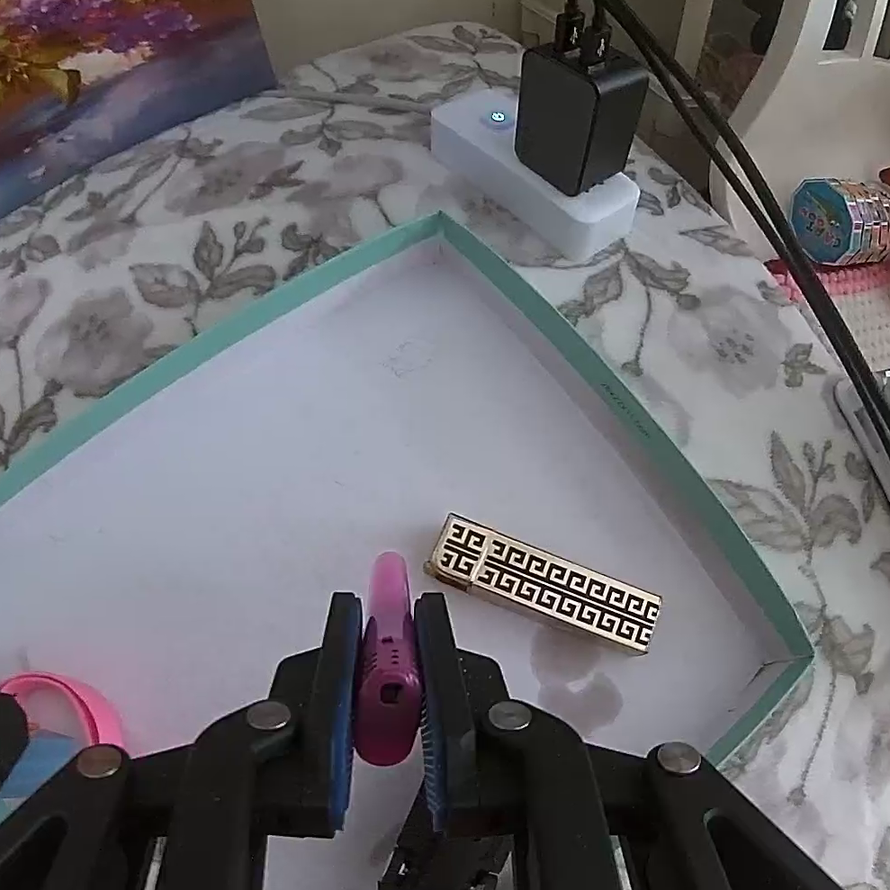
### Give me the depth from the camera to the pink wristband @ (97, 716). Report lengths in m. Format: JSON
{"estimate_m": 0.168}

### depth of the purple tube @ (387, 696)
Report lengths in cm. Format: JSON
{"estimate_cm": 9.0}

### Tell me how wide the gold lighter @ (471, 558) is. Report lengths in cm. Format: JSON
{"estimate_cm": 2.0}

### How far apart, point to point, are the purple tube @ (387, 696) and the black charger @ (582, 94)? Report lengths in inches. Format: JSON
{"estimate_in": 8.5}

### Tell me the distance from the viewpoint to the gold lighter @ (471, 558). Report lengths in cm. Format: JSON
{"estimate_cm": 17.7}

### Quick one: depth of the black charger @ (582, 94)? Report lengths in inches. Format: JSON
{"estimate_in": 6.8}

